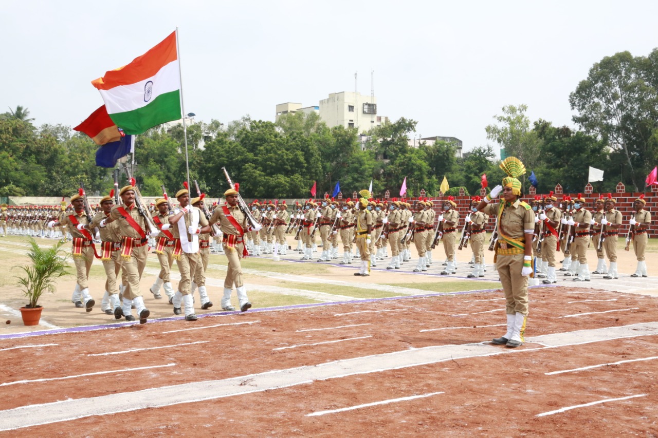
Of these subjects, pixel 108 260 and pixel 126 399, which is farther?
pixel 108 260

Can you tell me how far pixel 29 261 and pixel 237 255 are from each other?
48.6 ft

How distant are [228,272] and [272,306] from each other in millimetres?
1213

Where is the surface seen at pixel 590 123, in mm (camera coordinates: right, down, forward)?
(19667, -7180, 48281)

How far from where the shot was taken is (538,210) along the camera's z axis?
1758 centimetres

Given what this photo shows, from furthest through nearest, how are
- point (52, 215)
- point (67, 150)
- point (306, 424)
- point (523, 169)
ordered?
point (67, 150) > point (52, 215) > point (523, 169) > point (306, 424)

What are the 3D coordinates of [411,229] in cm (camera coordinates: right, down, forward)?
(265, 35, 2066)

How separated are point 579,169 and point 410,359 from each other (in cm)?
4234

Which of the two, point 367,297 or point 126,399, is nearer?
point 126,399

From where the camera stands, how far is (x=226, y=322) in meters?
10.8

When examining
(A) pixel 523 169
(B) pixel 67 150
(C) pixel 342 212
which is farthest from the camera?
(B) pixel 67 150

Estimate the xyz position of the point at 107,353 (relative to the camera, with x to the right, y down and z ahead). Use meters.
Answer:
(-2.94, 1.78, 8.52)

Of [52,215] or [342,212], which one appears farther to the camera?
[52,215]

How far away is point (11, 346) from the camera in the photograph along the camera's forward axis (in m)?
8.97

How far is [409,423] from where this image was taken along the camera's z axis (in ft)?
18.8

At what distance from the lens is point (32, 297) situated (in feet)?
35.2

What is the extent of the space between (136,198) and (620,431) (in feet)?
28.2

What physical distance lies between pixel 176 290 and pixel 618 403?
10.7 metres

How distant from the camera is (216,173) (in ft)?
205

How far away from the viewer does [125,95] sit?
1456 cm

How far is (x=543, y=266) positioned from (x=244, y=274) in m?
8.41

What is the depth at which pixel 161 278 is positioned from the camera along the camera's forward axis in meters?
13.0

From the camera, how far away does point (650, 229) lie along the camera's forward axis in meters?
32.5
